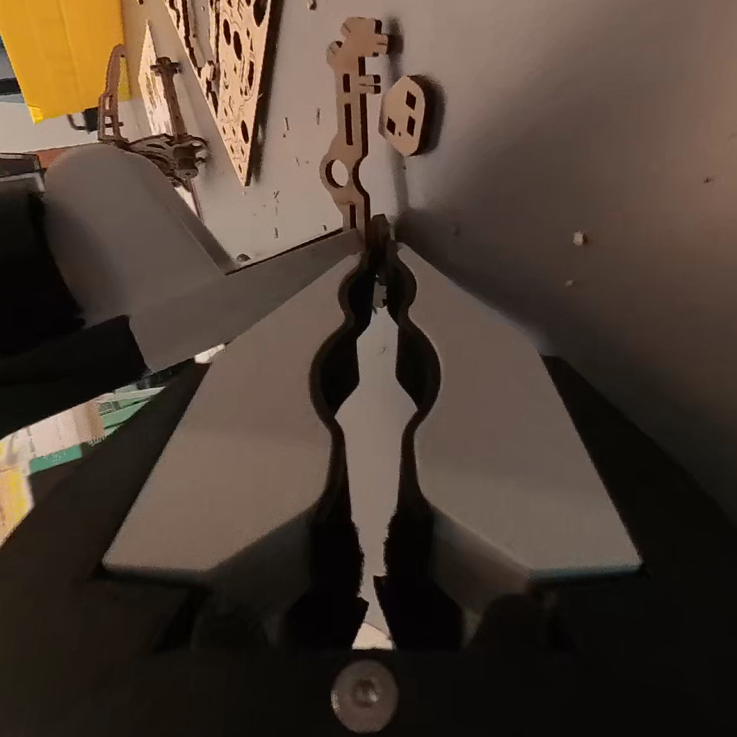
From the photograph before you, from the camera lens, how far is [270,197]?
0.254 metres

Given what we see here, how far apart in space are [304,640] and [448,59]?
229mm

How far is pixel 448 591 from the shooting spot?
0.254 feet

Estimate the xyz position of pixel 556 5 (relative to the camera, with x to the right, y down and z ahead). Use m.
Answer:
(0.031, -0.060, 0.085)

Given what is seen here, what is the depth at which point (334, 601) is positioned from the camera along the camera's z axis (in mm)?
262

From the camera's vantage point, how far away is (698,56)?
0.225ft

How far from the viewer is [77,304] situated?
13.6cm

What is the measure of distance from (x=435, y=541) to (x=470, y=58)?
0.301 ft

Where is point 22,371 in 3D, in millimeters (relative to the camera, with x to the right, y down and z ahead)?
(-75, 0, 125)

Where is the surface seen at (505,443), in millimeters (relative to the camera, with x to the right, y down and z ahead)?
(20, 10, 81)

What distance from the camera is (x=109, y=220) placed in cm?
13.8

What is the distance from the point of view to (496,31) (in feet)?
0.321

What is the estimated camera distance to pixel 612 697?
53mm

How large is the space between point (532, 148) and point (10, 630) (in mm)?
103

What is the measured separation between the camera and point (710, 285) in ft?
0.258
